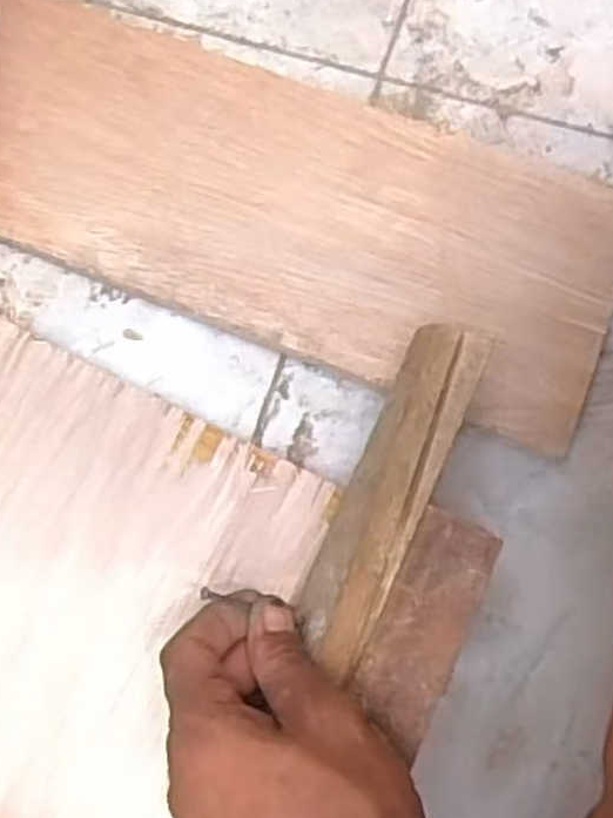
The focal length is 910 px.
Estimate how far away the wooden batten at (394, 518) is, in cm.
39.8
